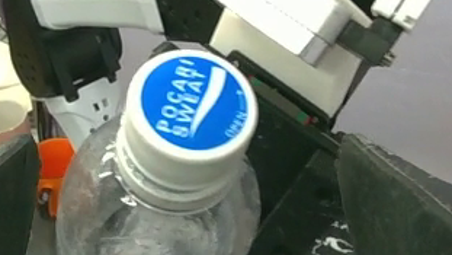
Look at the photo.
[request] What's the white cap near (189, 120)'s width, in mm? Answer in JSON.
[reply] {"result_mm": 27}
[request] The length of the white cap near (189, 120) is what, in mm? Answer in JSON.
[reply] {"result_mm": 39}
